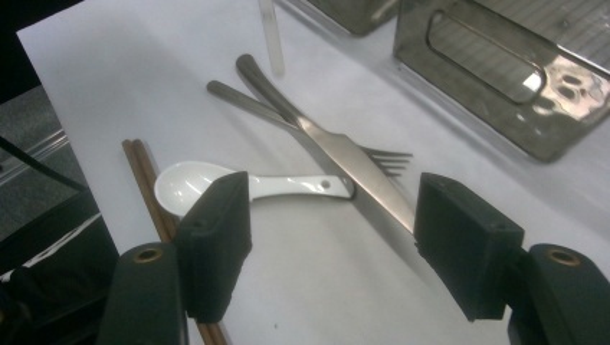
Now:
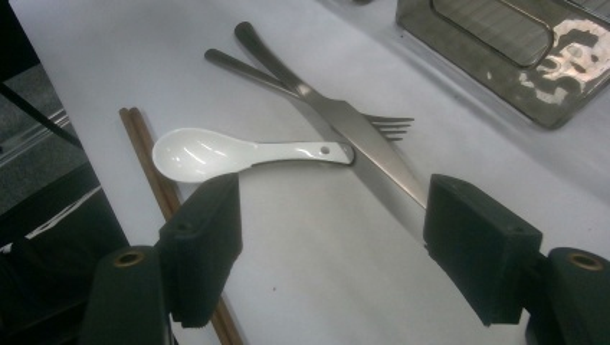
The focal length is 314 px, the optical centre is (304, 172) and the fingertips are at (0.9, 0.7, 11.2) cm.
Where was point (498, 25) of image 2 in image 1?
[491, 62]
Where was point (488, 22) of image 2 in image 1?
[481, 59]
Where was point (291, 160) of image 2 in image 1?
[292, 194]
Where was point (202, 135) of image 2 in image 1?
[204, 169]
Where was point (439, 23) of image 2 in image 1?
[433, 58]
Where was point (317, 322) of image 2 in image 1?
out of view
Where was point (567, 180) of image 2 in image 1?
[566, 214]
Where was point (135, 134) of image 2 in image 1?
[138, 166]
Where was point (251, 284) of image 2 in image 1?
[253, 321]
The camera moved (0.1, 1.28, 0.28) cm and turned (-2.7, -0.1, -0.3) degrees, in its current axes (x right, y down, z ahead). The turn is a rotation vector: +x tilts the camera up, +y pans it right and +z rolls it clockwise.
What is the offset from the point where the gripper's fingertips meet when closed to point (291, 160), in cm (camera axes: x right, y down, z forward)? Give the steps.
In image 1: (292, 194)
Lens distortion: small
With the camera's turn undone = (292, 194) rotated by (2.7, 0.1, 0.3) degrees = (292, 179)
Parallax in y = 179 - 160 = 19 px
Pixels from centre = 179 - 172 = 7 px
Depth = (focal length * move down - pixels from centre * move ahead) / parallax = (314 * 1.28 - 7 * 0.28) / 19 = (401.92 - 1.96) / 19 = 399.96 / 19 = 21.1 cm
Right of the camera = (x - centre x) * depth / focal length = (291 - 304) * 21.1 / 314 = -0.9 cm
Down from the camera = (y - centre y) * depth / focal length = (160 - 172) * 21.1 / 314 = -0.8 cm
From the fingertips = (right, down, depth) - fingertips = (-0.9, -0.8, 21.1) - (0.9, 0.7, 11.2) = (-1.8, -1.5, 9.9) cm
Between the fingers? no
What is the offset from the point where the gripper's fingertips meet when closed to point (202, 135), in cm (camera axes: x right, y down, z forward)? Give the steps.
In image 1: (204, 169)
Lens distortion: small
With the camera's turn undone = (204, 169) rotated by (2.7, 0.1, 0.3) degrees = (204, 154)
Parallax in y = 154 - 135 = 19 px
Pixels from centre = 154 - 172 = -18 px
Depth = (focal length * move down - pixels from centre * move ahead) / parallax = (314 * 1.28 - (-18) * 0.28) / 19 = (401.92 - (-5.04)) / 19 = 406.96 / 19 = 21.4 cm
Right of the camera = (x - centre x) * depth / focal length = (202 - 304) * 21.4 / 314 = -7.0 cm
Down from the camera = (y - centre y) * depth / focal length = (135 - 172) * 21.4 / 314 = -2.5 cm
From the fingertips = (right, down, depth) - fingertips = (-7.0, -2.5, 21.4) - (0.9, 0.7, 11.2) = (-7.9, -3.2, 10.2) cm
Between the fingers? no
